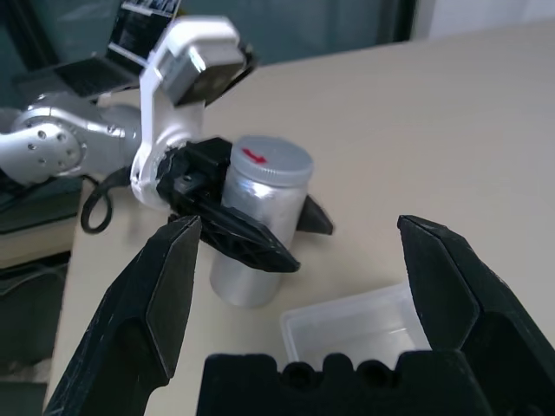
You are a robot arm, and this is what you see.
What's the z-distance of point (237, 237) from the camera (inches)? Approximately 7.7 in.
From the camera's viewpoint, is point (510, 309) closer in than point (401, 286)? Yes or no? Yes.
Is point (63, 161) less than 5.1 in away from where the picture was taken? Yes or no? No.
For this image, determine the depth of point (407, 321). Measure in inches. Approximately 9.7 in.
